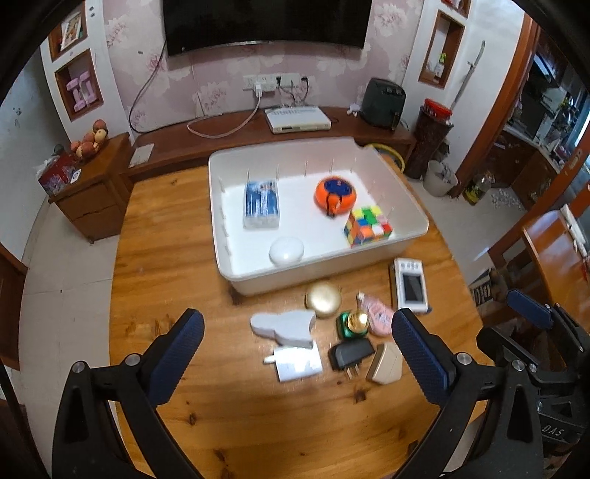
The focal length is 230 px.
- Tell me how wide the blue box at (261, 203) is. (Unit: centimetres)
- A grasp on the blue box at (261, 203) requires a jaw opening of about 5.4 centimetres.
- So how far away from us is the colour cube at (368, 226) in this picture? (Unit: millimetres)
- The colour cube at (368, 226) is at a depth of 330 millimetres.
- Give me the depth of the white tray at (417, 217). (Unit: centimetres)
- The distance from the camera to the white tray at (417, 217) is 32.7 centimetres.
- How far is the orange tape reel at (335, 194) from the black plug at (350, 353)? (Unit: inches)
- The distance separating the orange tape reel at (335, 194) and the black plug at (350, 353) is roughly 10.1 inches.
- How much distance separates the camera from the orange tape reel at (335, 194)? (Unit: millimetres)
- The camera sees the orange tape reel at (335, 194) at a depth of 382 millimetres.
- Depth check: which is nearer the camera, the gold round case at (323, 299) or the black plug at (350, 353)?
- The gold round case at (323, 299) and the black plug at (350, 353) differ in depth, and the closer of them is the black plug.
